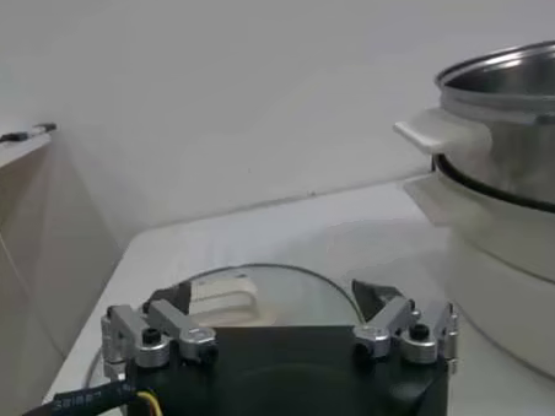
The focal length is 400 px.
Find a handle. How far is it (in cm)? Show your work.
Pixel: (442, 134)
Edges: (397, 131), (489, 131)
Span in pixels = 489 - 397 = 92 px
Physical span ≈ 7.3 cm
Depth = focal length × physical span / span in pixels = 400 × 7.3 / 92 = 31.7 cm
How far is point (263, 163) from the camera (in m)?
0.718
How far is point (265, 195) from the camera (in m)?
0.740
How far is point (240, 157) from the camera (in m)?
0.714
